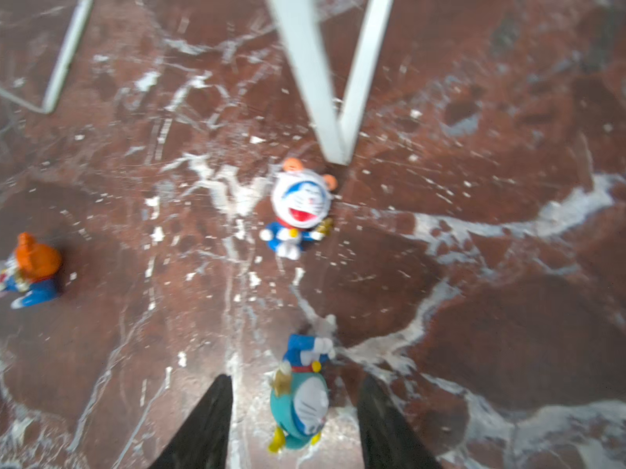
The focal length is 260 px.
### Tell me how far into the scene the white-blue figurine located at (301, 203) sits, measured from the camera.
approximately 5.2 inches

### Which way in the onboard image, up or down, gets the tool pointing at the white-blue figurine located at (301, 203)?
up

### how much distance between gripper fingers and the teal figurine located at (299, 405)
approximately 1.2 inches

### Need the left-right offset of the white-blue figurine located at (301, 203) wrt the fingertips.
0.3 inches right

